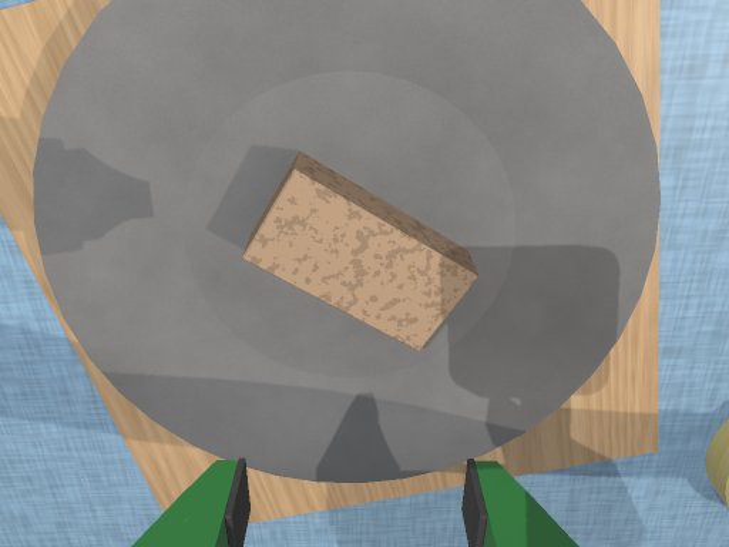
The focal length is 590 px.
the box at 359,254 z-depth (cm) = 23
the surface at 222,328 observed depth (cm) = 27
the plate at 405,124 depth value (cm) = 23
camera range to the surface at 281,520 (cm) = 34
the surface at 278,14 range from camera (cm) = 21
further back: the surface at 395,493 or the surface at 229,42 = surface at 395,493
